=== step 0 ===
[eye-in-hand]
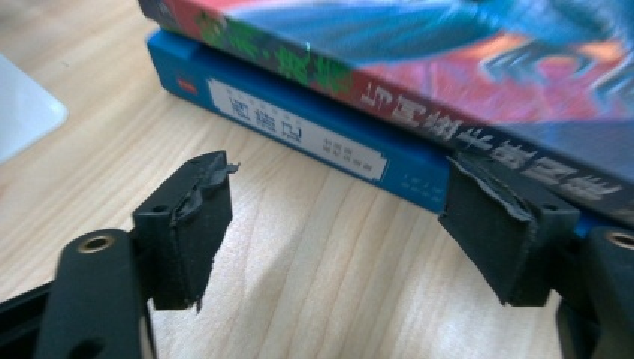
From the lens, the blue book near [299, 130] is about 13.7 cm away.
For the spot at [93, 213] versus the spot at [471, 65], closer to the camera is the spot at [471, 65].
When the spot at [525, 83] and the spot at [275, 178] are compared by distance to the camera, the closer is the spot at [525, 83].
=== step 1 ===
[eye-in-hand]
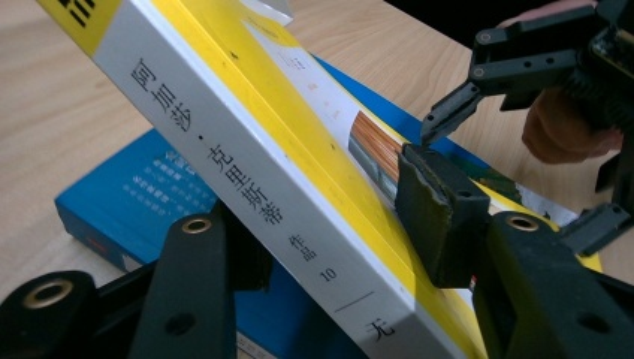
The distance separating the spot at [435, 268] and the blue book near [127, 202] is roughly 12.4 cm.
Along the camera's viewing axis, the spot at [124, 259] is 13.5 cm out.
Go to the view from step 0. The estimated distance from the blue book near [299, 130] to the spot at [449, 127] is 6.5 cm.
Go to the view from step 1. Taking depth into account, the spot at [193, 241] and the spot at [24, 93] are 20.0 cm apart.
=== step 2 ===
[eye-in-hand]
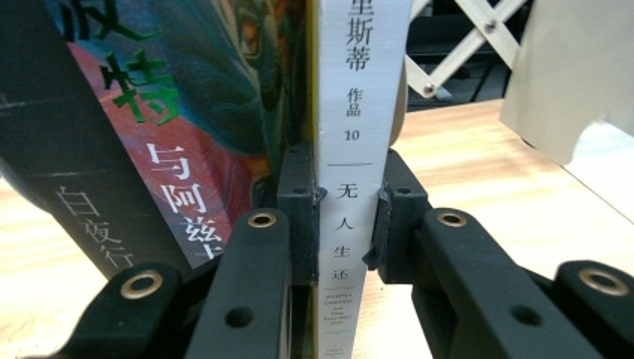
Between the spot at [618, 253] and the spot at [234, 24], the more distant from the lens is the spot at [618, 253].
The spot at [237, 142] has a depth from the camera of 8.2 cm.
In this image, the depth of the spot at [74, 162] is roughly 7.5 cm.
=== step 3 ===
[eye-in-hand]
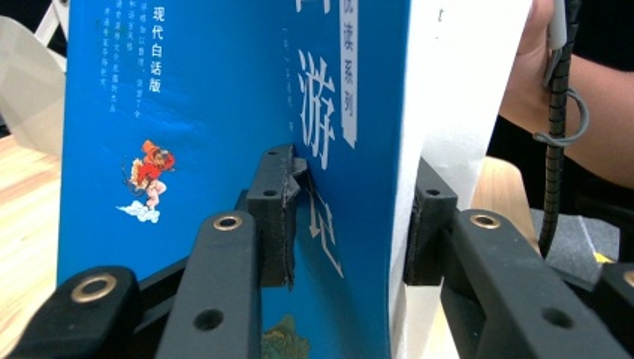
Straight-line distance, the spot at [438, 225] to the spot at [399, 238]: 1.3 cm.
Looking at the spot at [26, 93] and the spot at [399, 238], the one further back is the spot at [26, 93].
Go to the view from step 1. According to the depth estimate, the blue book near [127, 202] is 13.7 cm from the camera.
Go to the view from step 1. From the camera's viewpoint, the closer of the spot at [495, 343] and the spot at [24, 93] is the spot at [495, 343].
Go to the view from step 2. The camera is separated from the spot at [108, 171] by 7.7 cm.
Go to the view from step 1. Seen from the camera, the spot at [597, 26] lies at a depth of 16.6 cm.
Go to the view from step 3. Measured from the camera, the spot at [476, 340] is 6.6 cm away.
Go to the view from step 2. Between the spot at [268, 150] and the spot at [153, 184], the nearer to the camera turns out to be the spot at [153, 184].
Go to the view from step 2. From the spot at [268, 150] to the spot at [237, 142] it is 1.6 cm.
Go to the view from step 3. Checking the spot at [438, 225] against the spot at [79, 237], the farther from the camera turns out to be the spot at [79, 237].
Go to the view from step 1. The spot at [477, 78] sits 17.4 cm from the camera.
